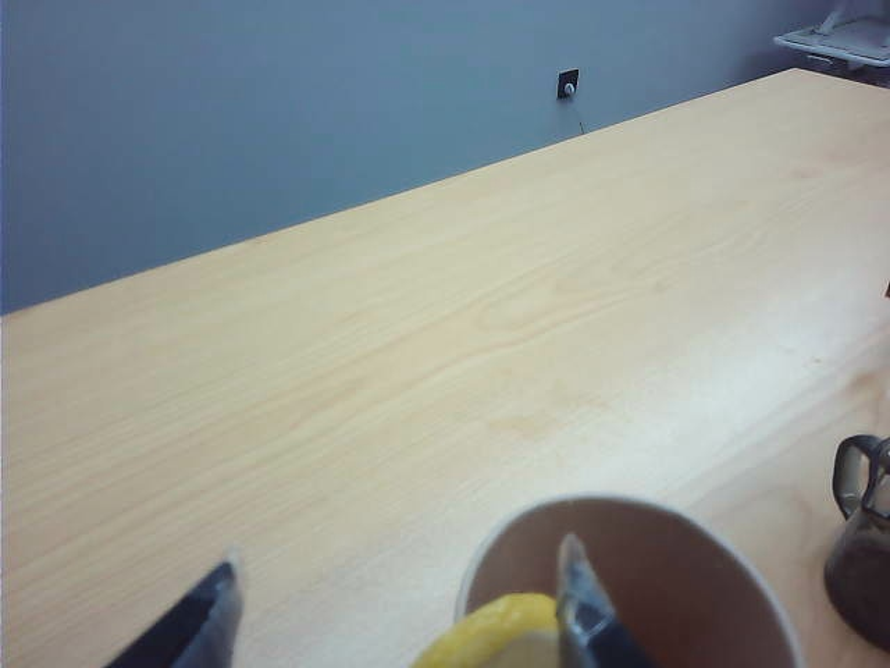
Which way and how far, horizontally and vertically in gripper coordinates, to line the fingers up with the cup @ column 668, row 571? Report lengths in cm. 6.5 cm right / 5.8 cm down
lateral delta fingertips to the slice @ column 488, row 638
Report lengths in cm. 1.5 cm right
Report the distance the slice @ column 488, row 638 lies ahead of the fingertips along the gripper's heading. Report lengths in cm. Approx. 0.8 cm
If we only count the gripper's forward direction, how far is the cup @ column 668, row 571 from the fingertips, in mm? Approx. 54 mm
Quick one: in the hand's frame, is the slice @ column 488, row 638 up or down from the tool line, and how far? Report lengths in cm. 2.3 cm down
